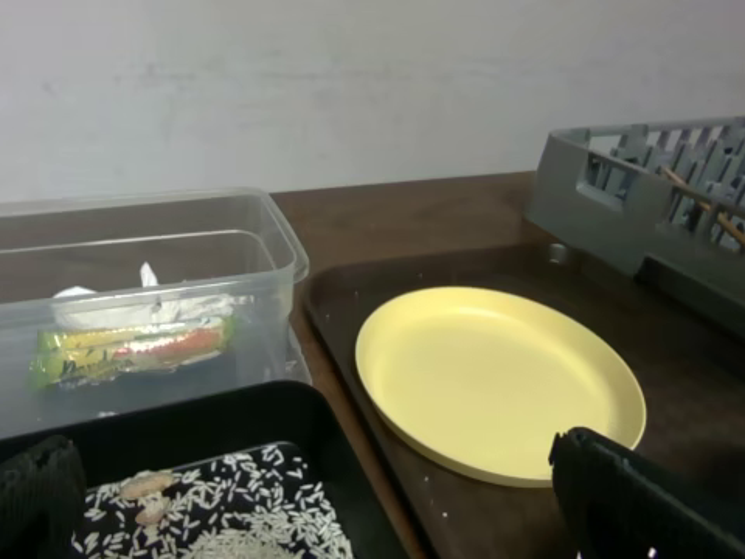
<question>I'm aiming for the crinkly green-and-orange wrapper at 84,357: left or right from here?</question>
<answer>left</answer>
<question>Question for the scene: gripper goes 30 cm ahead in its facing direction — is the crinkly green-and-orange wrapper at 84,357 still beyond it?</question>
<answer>nope</answer>
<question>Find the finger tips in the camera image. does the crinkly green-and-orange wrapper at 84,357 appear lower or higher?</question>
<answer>higher</answer>
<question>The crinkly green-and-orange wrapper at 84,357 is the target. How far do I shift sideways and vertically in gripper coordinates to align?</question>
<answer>left: 11.8 cm / down: 7.7 cm</answer>
